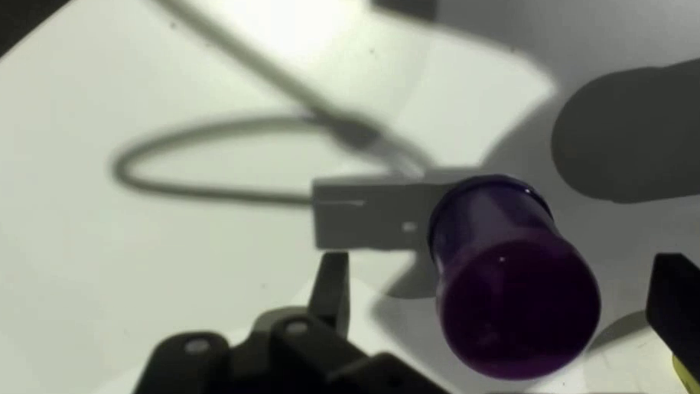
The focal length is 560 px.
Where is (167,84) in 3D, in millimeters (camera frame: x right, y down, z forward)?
(-61, -38, 194)

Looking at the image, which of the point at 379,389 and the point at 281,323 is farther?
the point at 281,323

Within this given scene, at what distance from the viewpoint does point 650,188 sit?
19.5cm

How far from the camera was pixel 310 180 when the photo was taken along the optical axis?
0.20 m

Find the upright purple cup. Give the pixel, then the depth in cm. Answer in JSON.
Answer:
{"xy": [516, 302], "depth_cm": 13.7}

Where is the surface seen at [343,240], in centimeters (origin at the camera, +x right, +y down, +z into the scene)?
(-0.2, 1.6, 21.1)

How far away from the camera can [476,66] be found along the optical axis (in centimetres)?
18.3

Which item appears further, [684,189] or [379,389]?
[684,189]

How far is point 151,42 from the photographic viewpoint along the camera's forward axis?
19.0cm

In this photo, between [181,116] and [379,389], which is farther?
[181,116]

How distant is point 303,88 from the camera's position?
0.19 m

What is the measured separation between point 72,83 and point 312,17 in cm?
8.5

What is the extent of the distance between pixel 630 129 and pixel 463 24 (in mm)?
69

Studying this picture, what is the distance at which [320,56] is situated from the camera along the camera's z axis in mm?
186

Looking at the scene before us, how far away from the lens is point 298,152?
7.85 inches

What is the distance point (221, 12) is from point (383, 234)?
94 mm

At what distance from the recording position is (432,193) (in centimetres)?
20.1
